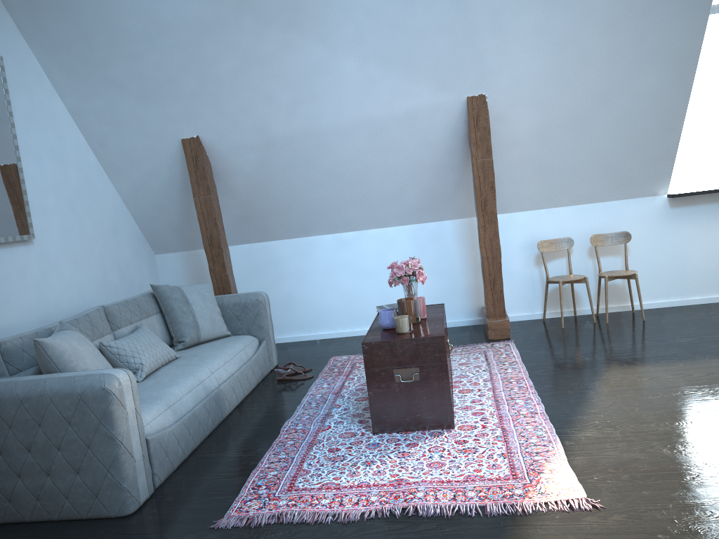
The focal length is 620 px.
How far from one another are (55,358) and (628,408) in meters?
2.80

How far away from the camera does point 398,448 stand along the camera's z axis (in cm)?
302

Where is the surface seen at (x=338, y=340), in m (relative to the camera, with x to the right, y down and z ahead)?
(-0.19, 0.64, 5.59)

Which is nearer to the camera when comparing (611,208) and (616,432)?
(616,432)

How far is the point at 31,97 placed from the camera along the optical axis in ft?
14.2

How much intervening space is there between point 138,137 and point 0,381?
263cm

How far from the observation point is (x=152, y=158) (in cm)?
503

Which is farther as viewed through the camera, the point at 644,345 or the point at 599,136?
the point at 599,136

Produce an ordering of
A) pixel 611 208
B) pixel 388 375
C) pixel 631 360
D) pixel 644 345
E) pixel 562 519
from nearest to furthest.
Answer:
pixel 562 519
pixel 388 375
pixel 631 360
pixel 644 345
pixel 611 208

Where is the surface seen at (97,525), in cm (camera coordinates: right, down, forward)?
(-110, 107, 261)

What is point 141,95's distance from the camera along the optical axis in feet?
15.1

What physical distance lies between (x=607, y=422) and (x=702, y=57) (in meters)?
9.37

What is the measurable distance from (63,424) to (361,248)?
335cm

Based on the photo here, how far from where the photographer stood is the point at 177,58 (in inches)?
173

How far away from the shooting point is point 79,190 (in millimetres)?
4761

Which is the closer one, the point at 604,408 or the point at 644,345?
the point at 604,408

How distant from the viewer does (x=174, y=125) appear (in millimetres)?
4801

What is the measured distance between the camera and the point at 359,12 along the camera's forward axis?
411 cm

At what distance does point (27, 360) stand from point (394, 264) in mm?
2026

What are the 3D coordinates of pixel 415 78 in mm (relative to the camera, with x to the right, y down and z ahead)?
(400, -1370, 4457)

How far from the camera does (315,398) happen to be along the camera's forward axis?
13.0 ft

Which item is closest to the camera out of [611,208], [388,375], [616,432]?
[616,432]

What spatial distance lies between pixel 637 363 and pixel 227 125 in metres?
3.35
